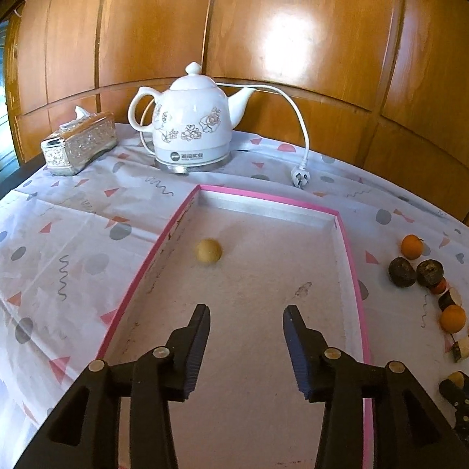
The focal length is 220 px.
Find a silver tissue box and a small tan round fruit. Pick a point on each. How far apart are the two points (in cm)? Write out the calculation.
Silver tissue box: at (79, 143), depth ~ 33.0 cm
Small tan round fruit: at (208, 251), depth ~ 20.8 cm
Offset across the image ~ 38.9 cm
Depth offset = 33.0 - 20.8 = 12.2 cm
Straight-line distance = sqrt(offset across the image**2 + depth offset**2) = sqrt(38.9**2 + 12.2**2) = 40.8 cm
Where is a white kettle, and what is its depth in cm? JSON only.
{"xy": [191, 121], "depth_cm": 29.8}
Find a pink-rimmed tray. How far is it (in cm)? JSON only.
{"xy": [269, 198], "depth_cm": 27.3}
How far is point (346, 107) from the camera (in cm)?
35.7
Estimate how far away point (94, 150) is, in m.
0.38
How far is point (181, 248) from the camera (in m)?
0.23
